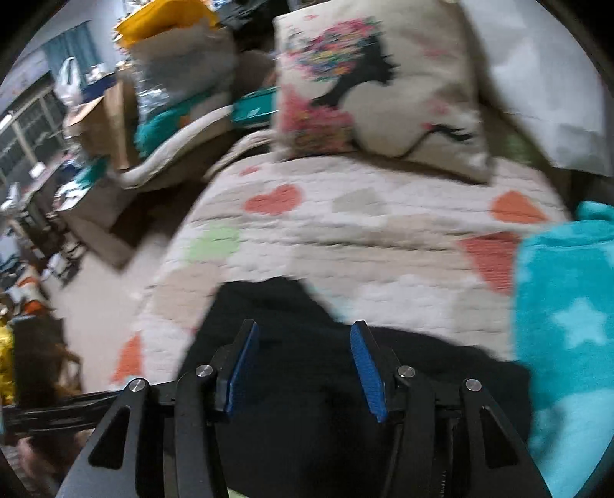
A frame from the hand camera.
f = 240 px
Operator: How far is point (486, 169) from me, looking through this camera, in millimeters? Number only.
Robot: 241
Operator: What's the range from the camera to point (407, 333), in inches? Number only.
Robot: 7.2
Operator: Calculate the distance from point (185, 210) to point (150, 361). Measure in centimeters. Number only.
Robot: 102.9
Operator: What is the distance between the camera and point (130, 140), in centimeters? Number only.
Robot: 55.3
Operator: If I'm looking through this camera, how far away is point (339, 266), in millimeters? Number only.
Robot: 256
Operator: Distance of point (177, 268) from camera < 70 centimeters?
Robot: Yes.
